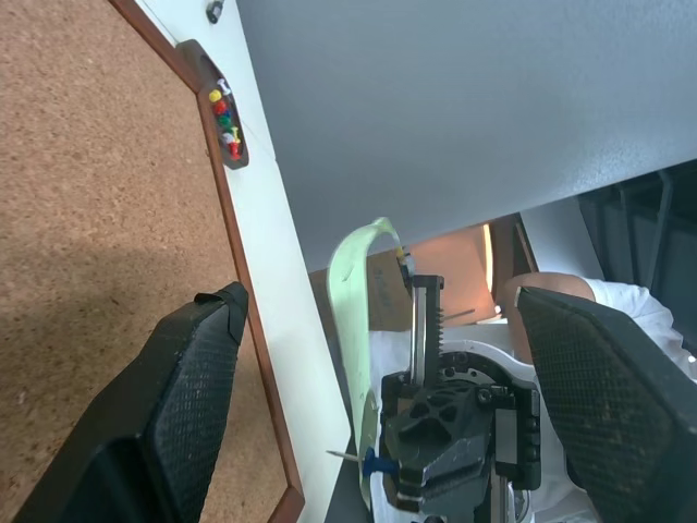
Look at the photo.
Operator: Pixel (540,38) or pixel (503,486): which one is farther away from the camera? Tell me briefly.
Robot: Looks like pixel (540,38).
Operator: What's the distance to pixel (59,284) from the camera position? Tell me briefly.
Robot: The depth is 119 millimetres.
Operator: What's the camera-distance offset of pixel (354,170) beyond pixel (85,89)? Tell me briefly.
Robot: 653 millimetres more distance.
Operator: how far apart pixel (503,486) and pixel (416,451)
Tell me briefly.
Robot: Straight line: 63 millimetres.
